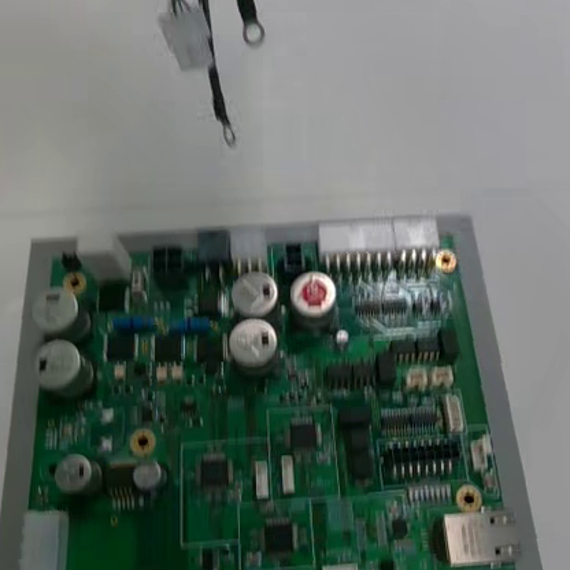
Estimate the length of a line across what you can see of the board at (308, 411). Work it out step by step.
Physical span ≈ 16.9 cm
Edges: (36, 432), (484, 398)
Apparent span = √((484 − 36)² + (432 − 398)²) = 449 px
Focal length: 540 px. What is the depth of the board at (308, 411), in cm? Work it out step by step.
Distance = focal length × physical span / apparent span = 540 × 16.9 / 449 = 20.3 cm
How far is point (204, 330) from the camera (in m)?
0.214
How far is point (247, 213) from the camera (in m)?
0.406
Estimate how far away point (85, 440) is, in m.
0.200
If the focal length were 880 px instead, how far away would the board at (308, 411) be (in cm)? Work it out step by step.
Distance = focal length × physical span / apparent span = 880 × 16.9 / 449 = 33.1 cm
